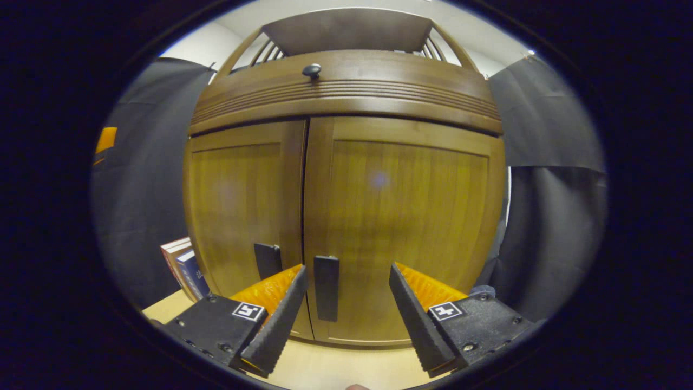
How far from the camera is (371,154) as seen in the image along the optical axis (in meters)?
0.193

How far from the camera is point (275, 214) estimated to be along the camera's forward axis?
222mm

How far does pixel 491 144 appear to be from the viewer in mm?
165

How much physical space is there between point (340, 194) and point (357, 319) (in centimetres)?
26.1

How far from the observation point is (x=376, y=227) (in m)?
0.208

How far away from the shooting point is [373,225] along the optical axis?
8.19 inches

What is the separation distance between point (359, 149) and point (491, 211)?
0.683ft

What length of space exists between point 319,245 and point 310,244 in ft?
0.040

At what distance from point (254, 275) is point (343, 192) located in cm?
23.7

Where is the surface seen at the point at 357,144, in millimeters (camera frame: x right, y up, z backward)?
(11, 72, -192)

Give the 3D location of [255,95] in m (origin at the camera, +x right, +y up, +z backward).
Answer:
(-0.150, 0.192, -0.206)

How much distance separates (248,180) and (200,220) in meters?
0.176

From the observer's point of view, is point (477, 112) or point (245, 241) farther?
point (245, 241)

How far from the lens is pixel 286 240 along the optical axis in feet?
0.745

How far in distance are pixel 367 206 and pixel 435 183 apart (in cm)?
8.9

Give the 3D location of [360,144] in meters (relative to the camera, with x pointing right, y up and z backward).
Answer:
(0.015, 0.071, -0.192)

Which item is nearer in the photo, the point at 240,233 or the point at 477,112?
the point at 477,112

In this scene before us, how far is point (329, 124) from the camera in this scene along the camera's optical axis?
0.192m

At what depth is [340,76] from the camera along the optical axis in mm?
181

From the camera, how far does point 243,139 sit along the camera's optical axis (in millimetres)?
209

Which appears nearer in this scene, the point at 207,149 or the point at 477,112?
the point at 477,112
